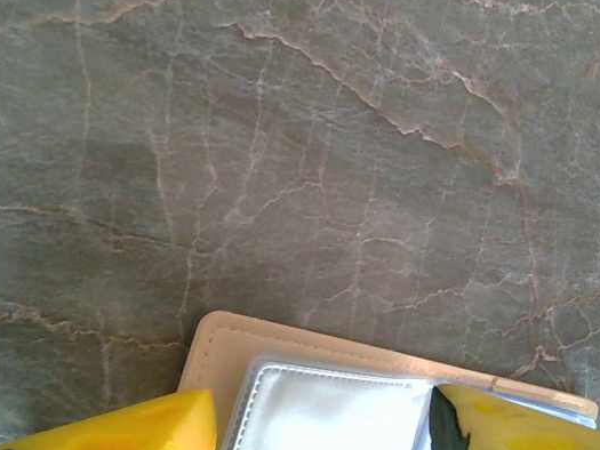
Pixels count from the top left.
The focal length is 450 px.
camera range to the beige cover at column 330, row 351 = 11.9 centimetres
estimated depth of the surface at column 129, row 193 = 9.9 centimetres
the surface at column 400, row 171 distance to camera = 12.8 centimetres
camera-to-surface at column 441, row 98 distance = 13.2 centimetres
